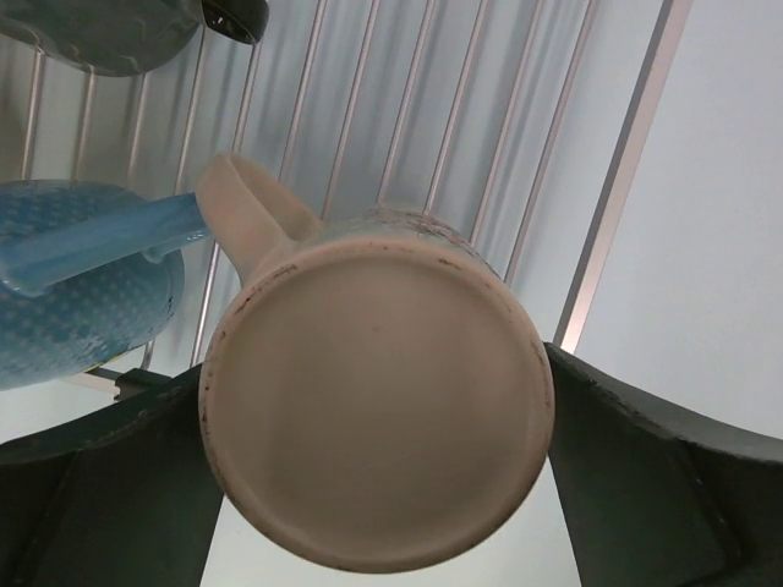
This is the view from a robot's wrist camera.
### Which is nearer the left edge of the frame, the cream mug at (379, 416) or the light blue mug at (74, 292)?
The light blue mug.

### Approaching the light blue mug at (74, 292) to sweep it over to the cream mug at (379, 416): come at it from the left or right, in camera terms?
Left.

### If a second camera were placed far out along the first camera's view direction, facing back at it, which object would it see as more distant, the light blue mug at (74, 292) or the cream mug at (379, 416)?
The cream mug.

